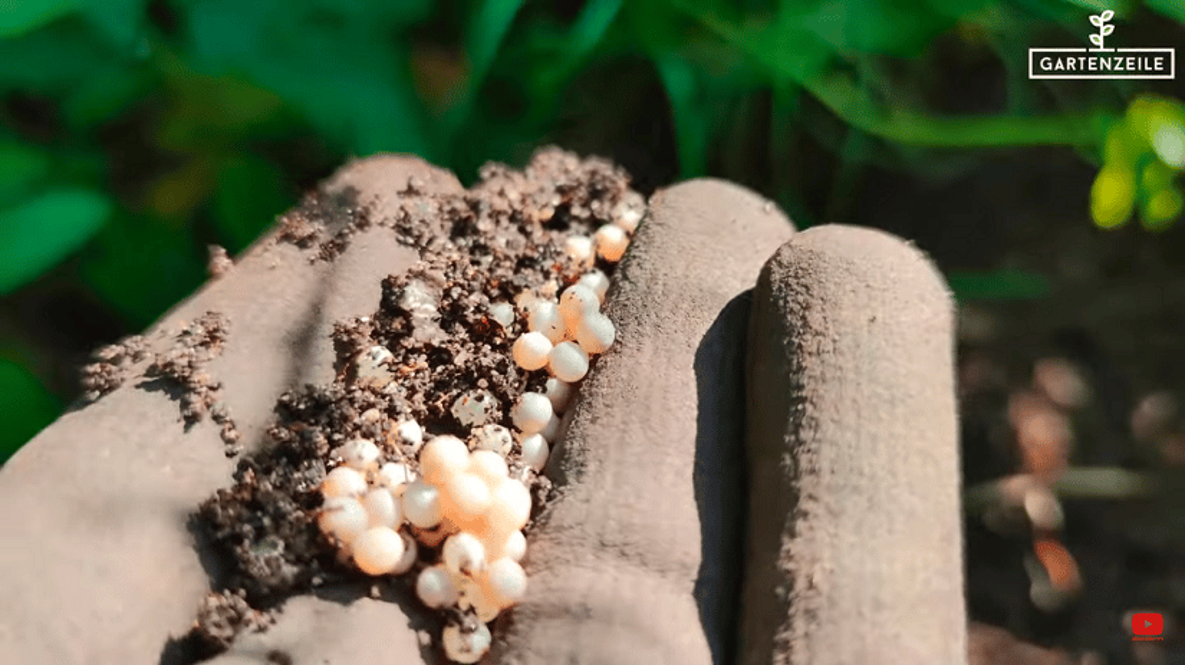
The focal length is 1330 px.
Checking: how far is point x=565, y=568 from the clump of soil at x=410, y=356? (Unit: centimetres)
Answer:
2.7
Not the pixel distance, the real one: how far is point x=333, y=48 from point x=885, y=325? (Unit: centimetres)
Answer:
7.6
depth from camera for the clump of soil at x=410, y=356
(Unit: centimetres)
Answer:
13.2
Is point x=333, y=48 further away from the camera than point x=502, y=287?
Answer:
yes
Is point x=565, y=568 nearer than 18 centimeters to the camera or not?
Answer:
yes
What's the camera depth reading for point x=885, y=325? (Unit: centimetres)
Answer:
12.8
